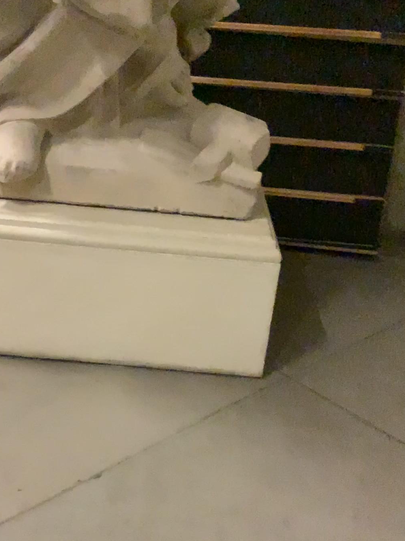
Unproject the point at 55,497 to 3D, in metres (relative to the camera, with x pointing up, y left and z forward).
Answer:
(-0.56, 0.36, 1.56)

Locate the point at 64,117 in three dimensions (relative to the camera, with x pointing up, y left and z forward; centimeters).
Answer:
(49, 44, 205)

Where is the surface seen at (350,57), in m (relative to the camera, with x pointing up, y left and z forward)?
(1.05, -0.73, 3.22)

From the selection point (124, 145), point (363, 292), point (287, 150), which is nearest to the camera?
point (124, 145)

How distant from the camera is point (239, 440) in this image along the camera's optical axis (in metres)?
1.85

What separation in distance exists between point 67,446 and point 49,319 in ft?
1.58

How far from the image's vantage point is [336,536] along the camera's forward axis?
1542mm

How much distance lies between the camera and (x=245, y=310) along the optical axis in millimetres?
2062

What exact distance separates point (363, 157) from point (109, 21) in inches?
79.7

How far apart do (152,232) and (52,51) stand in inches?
23.2

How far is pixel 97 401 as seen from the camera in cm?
195

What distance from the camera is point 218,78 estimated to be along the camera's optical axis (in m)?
3.16

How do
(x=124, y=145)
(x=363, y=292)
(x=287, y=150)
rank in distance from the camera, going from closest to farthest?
(x=124, y=145)
(x=363, y=292)
(x=287, y=150)

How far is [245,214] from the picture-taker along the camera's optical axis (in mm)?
2067

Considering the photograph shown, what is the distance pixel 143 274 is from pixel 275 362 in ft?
1.95

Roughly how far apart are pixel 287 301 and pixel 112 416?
3.55 ft

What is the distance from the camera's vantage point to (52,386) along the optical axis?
200cm

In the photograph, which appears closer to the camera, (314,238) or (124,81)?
(124,81)

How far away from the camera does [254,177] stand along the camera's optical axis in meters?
2.09

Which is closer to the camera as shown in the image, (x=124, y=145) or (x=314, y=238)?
(x=124, y=145)

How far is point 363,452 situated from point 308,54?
82.0 inches

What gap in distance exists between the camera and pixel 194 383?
208 cm
